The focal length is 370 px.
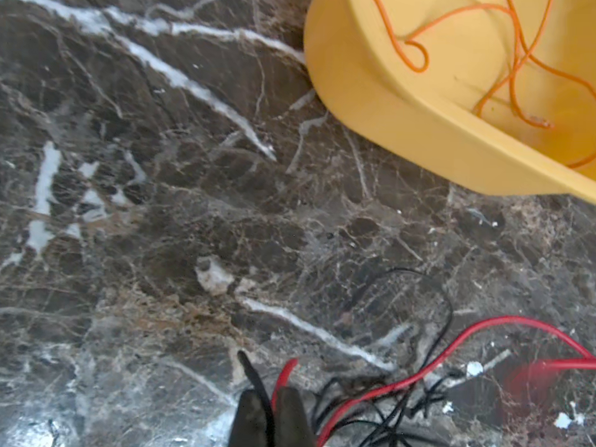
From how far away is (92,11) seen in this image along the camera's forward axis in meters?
0.14

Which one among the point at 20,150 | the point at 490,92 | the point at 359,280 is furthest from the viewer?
the point at 490,92

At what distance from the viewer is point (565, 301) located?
0.733ft

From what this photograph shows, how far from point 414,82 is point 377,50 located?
1.5 cm

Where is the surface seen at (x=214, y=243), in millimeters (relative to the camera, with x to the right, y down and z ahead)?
(-36, 8, 157)

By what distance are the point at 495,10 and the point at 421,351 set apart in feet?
0.58

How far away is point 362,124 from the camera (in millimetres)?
161

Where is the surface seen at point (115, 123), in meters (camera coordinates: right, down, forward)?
(-0.075, -0.038, 0.145)

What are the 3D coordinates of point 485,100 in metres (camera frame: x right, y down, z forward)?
(0.098, -0.061, 0.203)

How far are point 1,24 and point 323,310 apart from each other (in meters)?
0.17

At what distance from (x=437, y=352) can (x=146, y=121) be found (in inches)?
6.67

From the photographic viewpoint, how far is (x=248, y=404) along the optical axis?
0.292 ft

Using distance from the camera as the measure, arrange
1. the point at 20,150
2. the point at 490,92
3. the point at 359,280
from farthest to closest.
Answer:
the point at 490,92
the point at 359,280
the point at 20,150

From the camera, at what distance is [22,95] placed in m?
0.13

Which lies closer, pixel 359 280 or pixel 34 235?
pixel 34 235

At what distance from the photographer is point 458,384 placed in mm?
196

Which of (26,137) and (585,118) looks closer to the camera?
(26,137)

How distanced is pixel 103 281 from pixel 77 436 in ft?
0.18

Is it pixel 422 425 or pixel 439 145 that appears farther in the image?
pixel 422 425

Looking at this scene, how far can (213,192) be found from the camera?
0.516 ft

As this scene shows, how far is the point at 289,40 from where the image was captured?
172mm

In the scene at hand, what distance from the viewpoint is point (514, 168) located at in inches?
5.81

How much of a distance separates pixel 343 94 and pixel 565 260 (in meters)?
0.17
